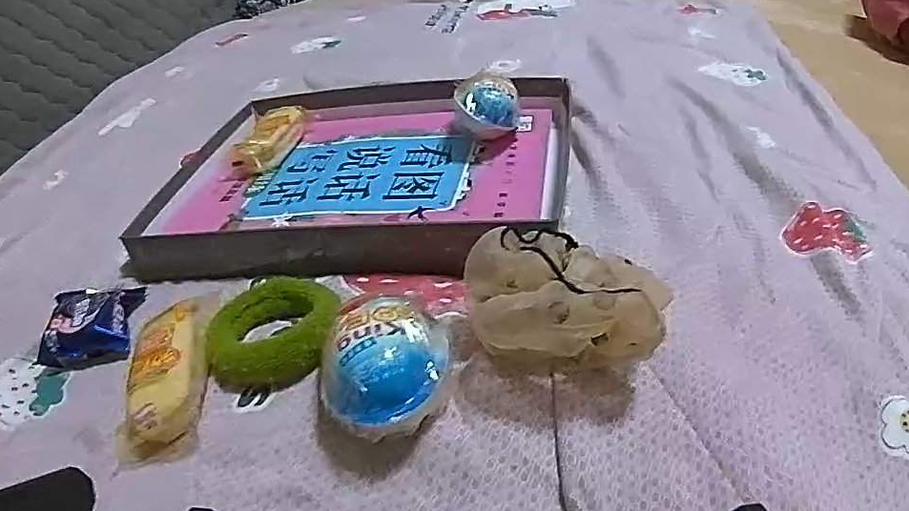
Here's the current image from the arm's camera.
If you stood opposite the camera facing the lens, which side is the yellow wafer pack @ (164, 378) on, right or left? Right
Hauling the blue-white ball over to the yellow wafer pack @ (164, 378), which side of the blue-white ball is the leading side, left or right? Left
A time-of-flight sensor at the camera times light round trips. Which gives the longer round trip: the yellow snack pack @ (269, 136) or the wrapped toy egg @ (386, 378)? The yellow snack pack
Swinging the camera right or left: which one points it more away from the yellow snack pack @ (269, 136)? Right
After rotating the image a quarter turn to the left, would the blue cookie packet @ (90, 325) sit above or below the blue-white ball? Below
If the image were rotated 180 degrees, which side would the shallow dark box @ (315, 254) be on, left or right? Right
